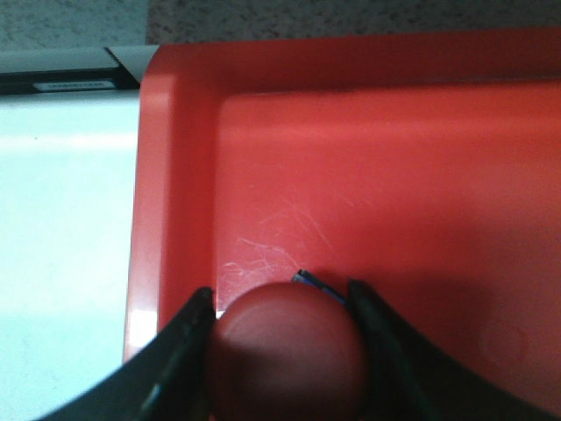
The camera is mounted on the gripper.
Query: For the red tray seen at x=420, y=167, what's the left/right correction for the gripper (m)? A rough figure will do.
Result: 0.06 m right
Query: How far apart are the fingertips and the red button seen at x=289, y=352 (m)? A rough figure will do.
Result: roughly 0.03 m
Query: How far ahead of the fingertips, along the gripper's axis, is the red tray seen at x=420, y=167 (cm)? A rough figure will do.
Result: roughly 8 cm
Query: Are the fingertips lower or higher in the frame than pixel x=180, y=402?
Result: higher
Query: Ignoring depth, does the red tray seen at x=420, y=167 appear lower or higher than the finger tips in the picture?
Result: higher
